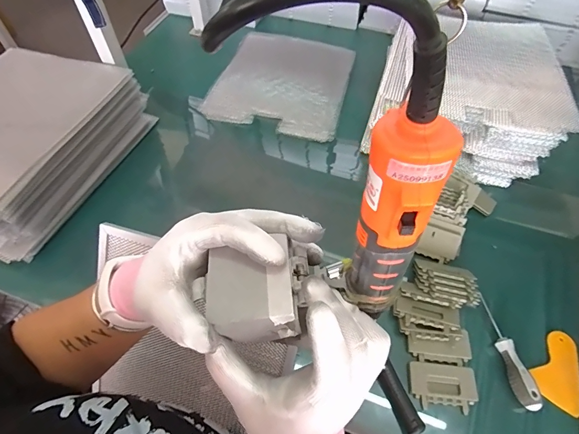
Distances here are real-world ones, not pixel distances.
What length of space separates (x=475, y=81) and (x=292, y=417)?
25.74 inches

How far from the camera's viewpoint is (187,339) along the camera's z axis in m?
0.211

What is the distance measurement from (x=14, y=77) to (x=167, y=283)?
2.170 ft

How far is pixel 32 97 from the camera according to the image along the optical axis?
662 mm

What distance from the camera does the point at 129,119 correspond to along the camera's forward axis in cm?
67.4

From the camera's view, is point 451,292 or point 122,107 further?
point 122,107

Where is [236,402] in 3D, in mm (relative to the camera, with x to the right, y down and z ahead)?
(-36, 126, 241)

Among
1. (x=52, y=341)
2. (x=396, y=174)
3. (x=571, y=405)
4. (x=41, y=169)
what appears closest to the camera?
(x=396, y=174)

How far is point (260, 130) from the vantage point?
1383mm

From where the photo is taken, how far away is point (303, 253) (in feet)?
0.812

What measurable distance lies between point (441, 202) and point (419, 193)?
48.6 cm

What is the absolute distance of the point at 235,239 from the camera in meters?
0.229

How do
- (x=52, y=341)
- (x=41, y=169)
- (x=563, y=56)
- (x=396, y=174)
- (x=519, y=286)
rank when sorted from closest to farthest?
(x=396, y=174) → (x=52, y=341) → (x=41, y=169) → (x=519, y=286) → (x=563, y=56)

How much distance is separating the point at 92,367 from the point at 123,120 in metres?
0.464

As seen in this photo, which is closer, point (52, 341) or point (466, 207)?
point (52, 341)

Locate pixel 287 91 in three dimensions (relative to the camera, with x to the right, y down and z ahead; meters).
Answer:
(-0.004, -0.273, 0.777)

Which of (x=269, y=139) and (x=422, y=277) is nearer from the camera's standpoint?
(x=422, y=277)

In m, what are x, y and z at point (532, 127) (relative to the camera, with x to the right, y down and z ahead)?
(0.388, -0.143, 0.569)

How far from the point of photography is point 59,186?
57.0cm

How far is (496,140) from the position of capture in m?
0.599

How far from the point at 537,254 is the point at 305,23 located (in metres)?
0.797

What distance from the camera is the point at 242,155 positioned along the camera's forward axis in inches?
56.64

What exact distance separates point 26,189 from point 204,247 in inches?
16.93
